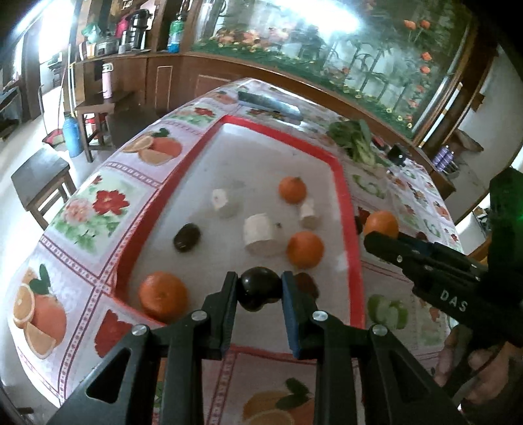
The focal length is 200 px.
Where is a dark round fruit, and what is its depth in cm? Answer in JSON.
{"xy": [259, 288], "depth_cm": 10.8}
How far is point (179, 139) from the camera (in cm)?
25.1
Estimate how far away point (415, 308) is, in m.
0.209
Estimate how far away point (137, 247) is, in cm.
14.1
